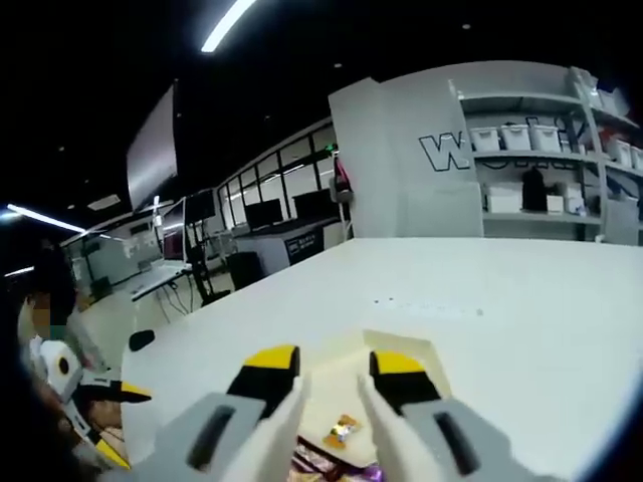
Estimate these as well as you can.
Q1. The container at [410, 342] and the gold packet at [342, 432]: which is further from the camera?
A: the container
B: the gold packet
A1. A: the container

Q2. The spot at [439, 149] and the spot at [196, 399]: which is further from the camera?
A: the spot at [439, 149]
B: the spot at [196, 399]
A2. A: the spot at [439, 149]

Q3. The spot at [345, 420] and the spot at [427, 182]: which is further from the camera?
A: the spot at [427, 182]
B: the spot at [345, 420]
A3. A: the spot at [427, 182]

